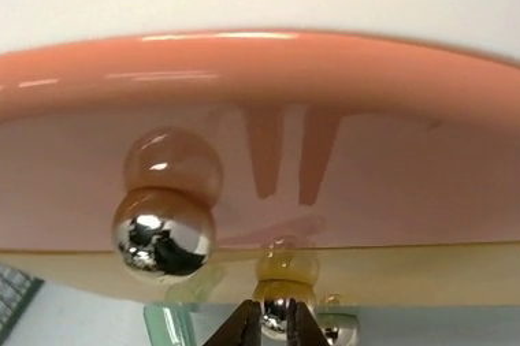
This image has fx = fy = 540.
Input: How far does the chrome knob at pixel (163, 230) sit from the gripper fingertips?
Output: 4.7 centimetres
